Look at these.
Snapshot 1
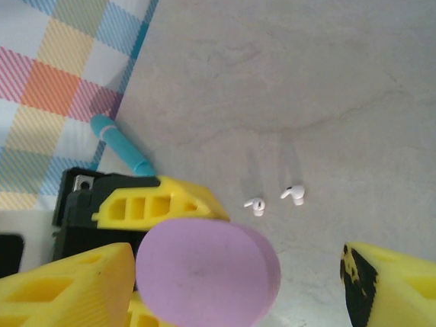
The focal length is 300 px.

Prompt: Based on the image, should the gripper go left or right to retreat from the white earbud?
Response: Left

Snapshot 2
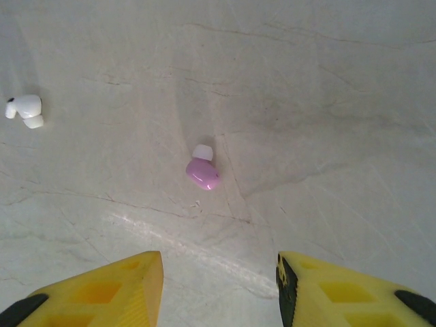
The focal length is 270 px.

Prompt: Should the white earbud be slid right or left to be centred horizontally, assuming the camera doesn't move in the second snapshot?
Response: Right

